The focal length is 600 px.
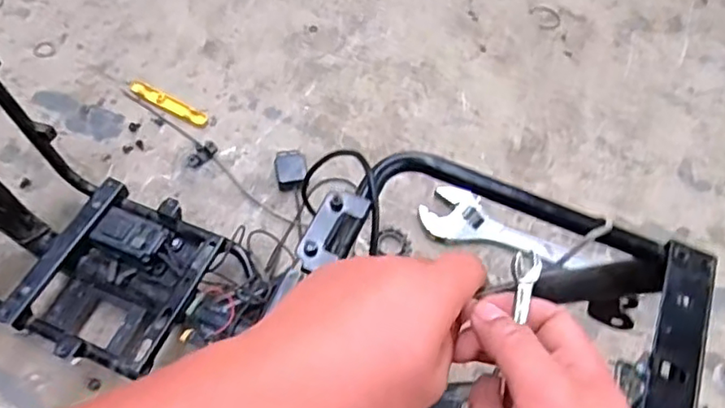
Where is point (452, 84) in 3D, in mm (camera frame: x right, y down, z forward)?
(162, -214, 1080)

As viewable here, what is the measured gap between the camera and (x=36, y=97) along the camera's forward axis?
99.8 centimetres

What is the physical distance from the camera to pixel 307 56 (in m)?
1.094

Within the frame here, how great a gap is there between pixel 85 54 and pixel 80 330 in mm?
499

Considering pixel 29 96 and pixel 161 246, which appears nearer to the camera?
pixel 161 246

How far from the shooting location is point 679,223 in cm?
95.9

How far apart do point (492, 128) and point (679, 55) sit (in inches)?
16.75

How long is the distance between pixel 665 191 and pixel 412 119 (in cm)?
43.5

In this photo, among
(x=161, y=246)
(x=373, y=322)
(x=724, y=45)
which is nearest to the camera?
(x=373, y=322)

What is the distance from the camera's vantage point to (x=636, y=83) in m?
1.108

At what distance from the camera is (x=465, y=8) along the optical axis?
3.888 feet

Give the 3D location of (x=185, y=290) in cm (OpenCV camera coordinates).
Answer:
(-23.0, 11.2, 78.0)

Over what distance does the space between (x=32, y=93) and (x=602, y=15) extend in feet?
3.512

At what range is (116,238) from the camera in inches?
32.23

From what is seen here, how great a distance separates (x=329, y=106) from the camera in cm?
104.1

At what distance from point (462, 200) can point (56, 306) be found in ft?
1.961

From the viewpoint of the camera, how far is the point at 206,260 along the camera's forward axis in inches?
31.35

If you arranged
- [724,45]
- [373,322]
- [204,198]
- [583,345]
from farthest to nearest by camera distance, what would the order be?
[724,45]
[204,198]
[583,345]
[373,322]

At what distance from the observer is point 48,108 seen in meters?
0.982

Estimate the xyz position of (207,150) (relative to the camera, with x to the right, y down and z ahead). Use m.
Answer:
(-0.248, -0.085, 0.960)

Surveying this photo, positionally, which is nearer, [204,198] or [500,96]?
[204,198]

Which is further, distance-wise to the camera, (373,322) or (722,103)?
(722,103)

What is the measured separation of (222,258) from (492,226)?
411mm
